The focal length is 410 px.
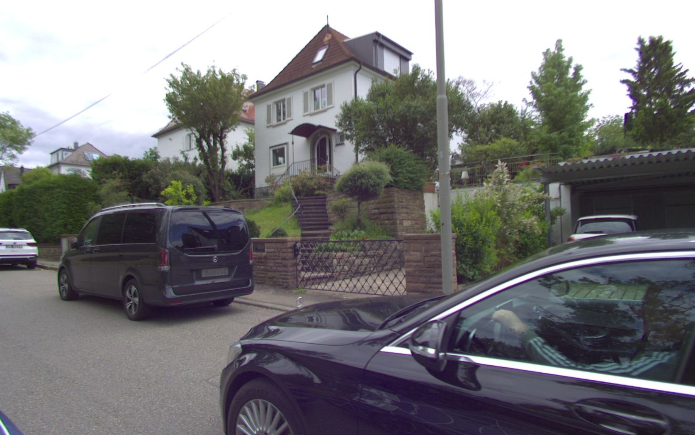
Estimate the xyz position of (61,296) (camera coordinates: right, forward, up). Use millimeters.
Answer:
(-6091, 8537, -1632)

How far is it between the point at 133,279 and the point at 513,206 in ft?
26.4

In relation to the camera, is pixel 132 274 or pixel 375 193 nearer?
pixel 132 274

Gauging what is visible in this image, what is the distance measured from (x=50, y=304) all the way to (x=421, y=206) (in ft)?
38.4

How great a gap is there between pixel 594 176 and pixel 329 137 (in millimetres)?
13518

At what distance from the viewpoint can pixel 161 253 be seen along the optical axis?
19.9 ft

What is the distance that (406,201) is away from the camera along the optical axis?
14742 mm

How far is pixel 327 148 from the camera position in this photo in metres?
24.5

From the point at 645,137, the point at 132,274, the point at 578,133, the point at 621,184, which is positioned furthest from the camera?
the point at 645,137

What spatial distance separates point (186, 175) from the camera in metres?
19.2

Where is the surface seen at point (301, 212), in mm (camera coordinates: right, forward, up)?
(-1836, 16365, 184)

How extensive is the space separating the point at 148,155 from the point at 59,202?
601 cm

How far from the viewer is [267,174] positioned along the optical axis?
25556 millimetres

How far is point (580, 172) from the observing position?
464 inches

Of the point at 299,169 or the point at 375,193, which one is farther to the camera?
the point at 299,169

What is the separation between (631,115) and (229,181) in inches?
1044

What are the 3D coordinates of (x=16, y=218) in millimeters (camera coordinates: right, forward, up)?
(-20247, 24445, -63)

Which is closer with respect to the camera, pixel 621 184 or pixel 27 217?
pixel 621 184

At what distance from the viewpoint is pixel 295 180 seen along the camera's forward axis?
20.5 m

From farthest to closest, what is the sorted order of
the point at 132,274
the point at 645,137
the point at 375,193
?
the point at 645,137 > the point at 375,193 > the point at 132,274

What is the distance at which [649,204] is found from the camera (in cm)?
1413

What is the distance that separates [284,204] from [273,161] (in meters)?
8.35

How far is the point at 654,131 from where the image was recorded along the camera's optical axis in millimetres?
26235
